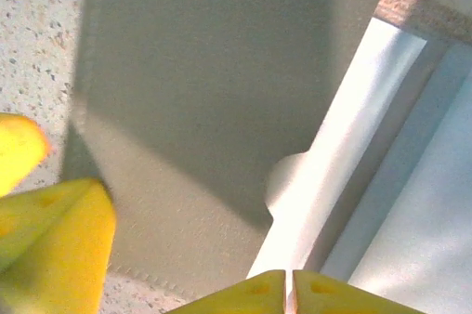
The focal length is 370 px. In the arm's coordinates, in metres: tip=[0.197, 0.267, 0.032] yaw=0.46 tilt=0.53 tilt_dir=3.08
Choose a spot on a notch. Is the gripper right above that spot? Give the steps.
Notch: at (284, 177)
Going straight down, the gripper lands at: (322, 250)
Error right in the picture ~ -0.013 m
Error up in the picture ~ 0.022 m
Picture right, in the arm's axes = (cos(yaw), sin(yaw)) = (cos(0.46), sin(0.46)) = (0.896, 0.444)
Picture up, in the arm's axes = (-sin(yaw), cos(yaw)) = (-0.444, 0.896)
Move = error right * picture right + error up * picture up = -0.013 * (0.896, 0.444) + 0.022 * (-0.444, 0.896) = (-0.021, 0.014) m
New position = tip + move = (0.197, 0.267) + (-0.021, 0.014) = (0.176, 0.281) m
Distance to move = sqrt((-0.021)**2 + 0.014**2) = 0.025 m
Lined up (within 0.02 m)? 0.025 >= 0.02, so no
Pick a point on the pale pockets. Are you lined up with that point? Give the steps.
Pale pockets: at (468, 196)
Going straight down, the gripper lands at: (322, 250)
Error right in the picture ~ 0.038 m
Error up in the picture ~ 0.023 m
Picture right, in the arm's axes = (cos(yaw), sin(yaw)) = (cos(0.46), sin(0.46)) = (0.896, 0.444)
Picture up, in the arm's axes = (-sin(yaw), cos(yaw)) = (-0.444, 0.896)
Move = error right * picture right + error up * picture up = 0.038 * (0.896, 0.444) + 0.023 * (-0.444, 0.896) = (0.024, 0.037) m
New position = tip + move = (0.197, 0.267) + (0.024, 0.037) = (0.221, 0.304) m
Distance to move = sqrt(0.024**2 + 0.037**2) = 0.044 m
Lined up (within 0.02 m)? 0.044 >= 0.02, so no
